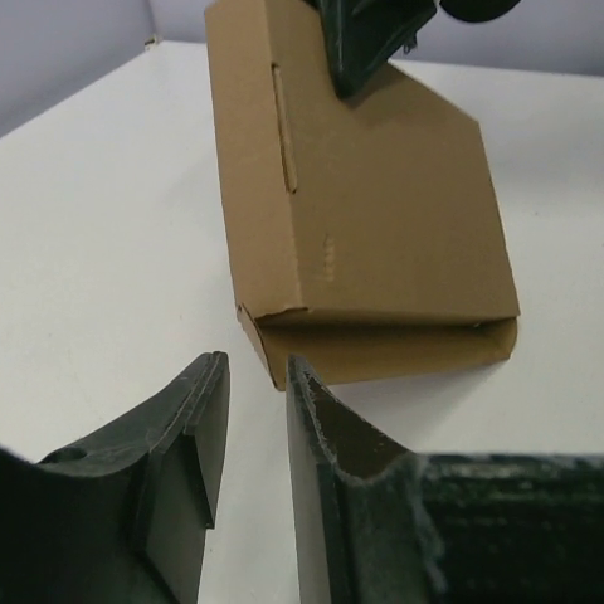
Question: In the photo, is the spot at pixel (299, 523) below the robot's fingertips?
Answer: yes

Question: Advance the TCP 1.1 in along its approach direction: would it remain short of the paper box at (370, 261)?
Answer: yes

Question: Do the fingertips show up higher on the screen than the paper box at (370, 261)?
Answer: no

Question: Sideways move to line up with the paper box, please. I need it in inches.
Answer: 1.7 in right

